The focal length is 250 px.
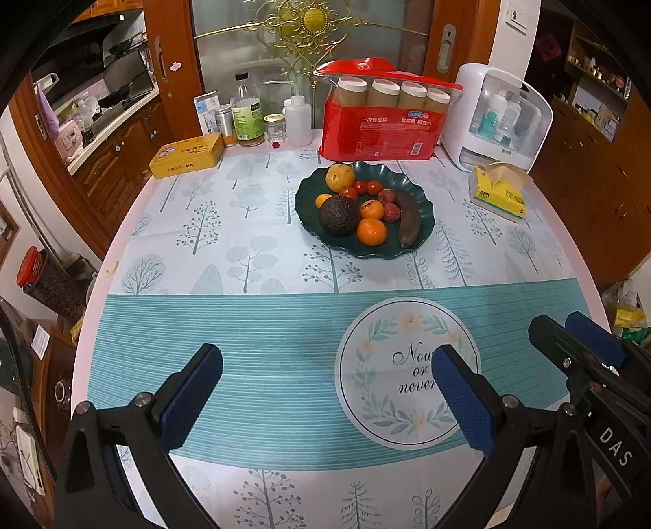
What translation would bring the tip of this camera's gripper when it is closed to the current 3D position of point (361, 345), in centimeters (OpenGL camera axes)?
(4.7, -5.2, -17.0)

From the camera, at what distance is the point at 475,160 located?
1.601ft

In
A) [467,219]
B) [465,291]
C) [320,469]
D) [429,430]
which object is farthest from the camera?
[467,219]

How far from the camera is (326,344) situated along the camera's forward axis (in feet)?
0.98

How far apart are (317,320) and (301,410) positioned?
0.12 metres

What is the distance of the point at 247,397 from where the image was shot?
26.0 centimetres

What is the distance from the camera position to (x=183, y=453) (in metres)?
0.21

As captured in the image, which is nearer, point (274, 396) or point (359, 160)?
point (274, 396)

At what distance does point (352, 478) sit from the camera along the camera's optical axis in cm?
21.2

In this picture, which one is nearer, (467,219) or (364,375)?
(364,375)

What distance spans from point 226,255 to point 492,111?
2.345ft

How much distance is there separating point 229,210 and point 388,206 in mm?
281

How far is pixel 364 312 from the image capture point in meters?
0.33

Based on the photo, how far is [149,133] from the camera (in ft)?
4.05

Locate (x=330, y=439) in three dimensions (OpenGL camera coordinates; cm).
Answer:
(0.7, -18.4, -23.8)

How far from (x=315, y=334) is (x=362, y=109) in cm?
39.9

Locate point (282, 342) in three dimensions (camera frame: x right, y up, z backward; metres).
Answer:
(-0.052, -0.083, -0.300)

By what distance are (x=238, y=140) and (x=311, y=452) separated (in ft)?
2.15

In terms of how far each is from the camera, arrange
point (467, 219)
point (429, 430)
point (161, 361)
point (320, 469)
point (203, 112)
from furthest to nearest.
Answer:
point (203, 112), point (467, 219), point (161, 361), point (429, 430), point (320, 469)

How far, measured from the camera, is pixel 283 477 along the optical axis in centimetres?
21.1

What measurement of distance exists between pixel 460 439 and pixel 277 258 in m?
0.36

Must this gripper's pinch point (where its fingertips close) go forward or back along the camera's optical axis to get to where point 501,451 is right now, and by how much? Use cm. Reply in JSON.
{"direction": "back", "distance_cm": 8.8}

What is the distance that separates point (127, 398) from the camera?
9.34 inches

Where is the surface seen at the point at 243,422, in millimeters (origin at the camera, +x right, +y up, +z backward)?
(-93, -171, -243)

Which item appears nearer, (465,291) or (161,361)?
(161,361)

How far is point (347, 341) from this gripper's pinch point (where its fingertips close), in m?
0.18

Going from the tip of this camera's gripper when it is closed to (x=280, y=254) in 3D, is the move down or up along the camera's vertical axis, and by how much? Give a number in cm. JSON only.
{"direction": "up", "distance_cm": 6.7}
